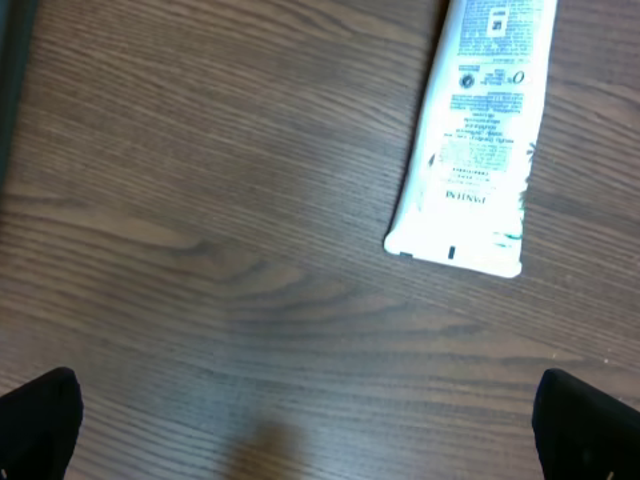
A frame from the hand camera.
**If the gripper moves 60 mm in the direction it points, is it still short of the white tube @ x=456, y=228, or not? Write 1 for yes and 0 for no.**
1

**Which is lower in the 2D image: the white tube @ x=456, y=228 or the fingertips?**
the fingertips

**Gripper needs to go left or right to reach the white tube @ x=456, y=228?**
right

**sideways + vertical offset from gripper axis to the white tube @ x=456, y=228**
right by 87 mm; down by 27 mm

